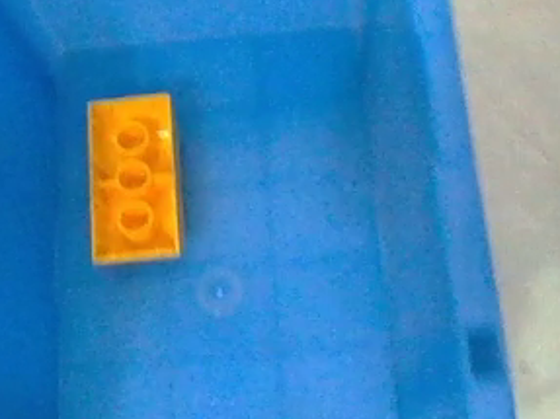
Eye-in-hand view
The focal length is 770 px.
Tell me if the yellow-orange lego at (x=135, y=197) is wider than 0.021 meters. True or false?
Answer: true
